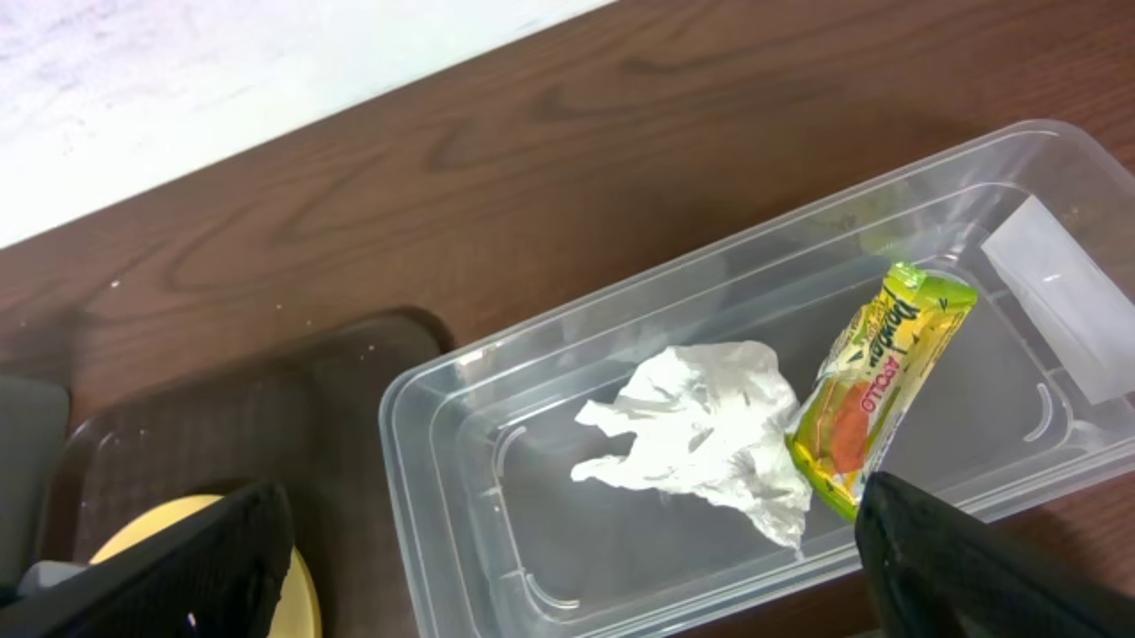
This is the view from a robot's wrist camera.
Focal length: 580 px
Query: Where, left or right, would the wrapper be in a top-bottom flipped copy of the picture?
Result: right
Query: Where would the wrapper land, bottom or top, once the image is given a quarter-turn clockwise?
Result: bottom
